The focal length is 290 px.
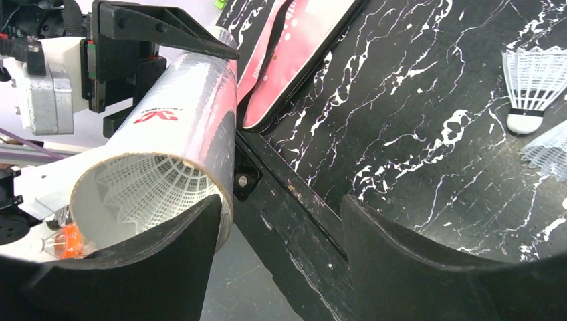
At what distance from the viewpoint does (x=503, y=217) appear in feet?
0.962

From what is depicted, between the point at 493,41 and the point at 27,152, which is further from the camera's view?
the point at 27,152

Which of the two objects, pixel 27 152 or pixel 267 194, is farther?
pixel 27 152

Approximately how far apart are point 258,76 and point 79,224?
437mm

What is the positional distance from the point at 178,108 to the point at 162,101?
0.042ft

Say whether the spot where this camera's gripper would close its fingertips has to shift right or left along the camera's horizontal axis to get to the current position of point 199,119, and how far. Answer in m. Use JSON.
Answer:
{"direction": "left", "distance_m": 0.041}

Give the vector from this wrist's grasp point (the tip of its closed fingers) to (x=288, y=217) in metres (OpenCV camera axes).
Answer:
(0.009, 0.066, 0.317)

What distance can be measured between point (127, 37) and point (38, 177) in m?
0.308

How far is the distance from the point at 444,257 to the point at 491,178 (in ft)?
0.963

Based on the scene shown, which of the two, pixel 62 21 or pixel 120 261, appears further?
pixel 62 21

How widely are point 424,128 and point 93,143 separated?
73.5 cm

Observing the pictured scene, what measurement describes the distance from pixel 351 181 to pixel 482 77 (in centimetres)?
19.5

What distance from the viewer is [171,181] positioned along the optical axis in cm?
16.1

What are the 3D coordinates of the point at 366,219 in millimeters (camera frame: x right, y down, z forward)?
(30, 21, 107)

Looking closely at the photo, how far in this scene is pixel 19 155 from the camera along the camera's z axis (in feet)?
1.809

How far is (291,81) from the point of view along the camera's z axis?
1.534 ft

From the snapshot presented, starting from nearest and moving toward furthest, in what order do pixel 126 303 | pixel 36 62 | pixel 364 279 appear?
pixel 126 303 < pixel 364 279 < pixel 36 62

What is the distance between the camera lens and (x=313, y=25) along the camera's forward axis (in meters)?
0.454

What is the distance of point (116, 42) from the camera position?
234 millimetres

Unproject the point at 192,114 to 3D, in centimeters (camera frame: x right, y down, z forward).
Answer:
(-4.7, -2.5, 14.7)

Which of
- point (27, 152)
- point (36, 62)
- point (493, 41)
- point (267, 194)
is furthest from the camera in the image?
point (27, 152)

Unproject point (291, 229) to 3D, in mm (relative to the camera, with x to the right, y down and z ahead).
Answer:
(11, 105, 458)

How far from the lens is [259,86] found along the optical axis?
1.694 feet

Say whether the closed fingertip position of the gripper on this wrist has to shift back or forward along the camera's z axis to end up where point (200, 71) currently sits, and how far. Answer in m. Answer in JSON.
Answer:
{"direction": "forward", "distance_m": 0.068}

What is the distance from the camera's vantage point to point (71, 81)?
0.223 m

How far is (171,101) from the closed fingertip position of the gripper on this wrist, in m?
0.079

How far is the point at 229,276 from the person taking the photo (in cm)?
52.8
